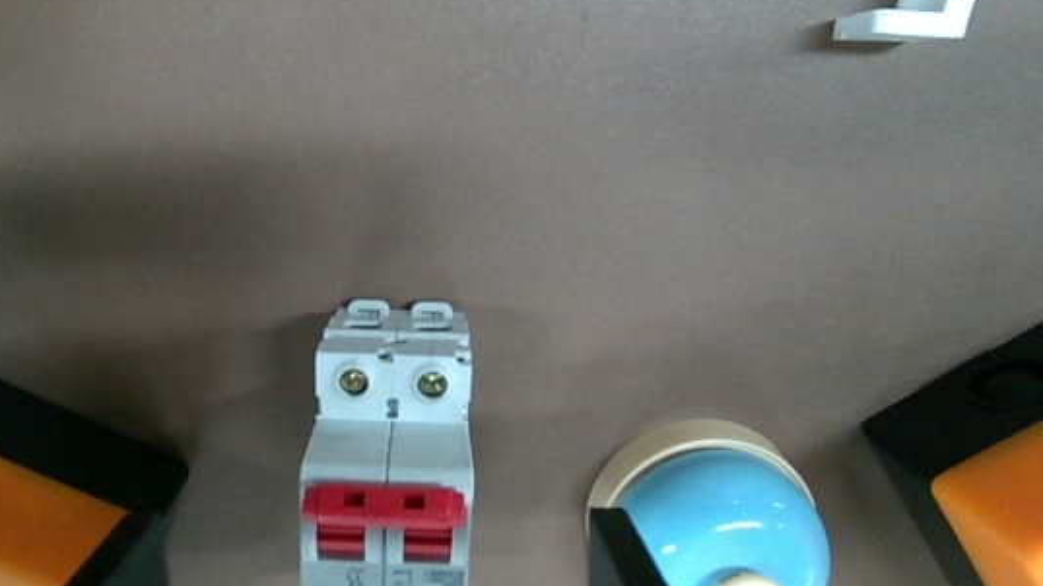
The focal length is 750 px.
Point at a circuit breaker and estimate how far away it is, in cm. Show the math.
Pixel: (391, 478)
Edge pixels: (300, 475), (474, 480)
Apparent size = √((474 − 300)² + (480 − 475)²) = 174 px
Actual size ≈ 3.6 cm
Depth = focal length × actual size ÷ apparent size = 750 × 3.6 ÷ 174 = 15.5 cm
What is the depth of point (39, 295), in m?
0.212
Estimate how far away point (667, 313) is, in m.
0.211
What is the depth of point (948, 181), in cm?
20.2
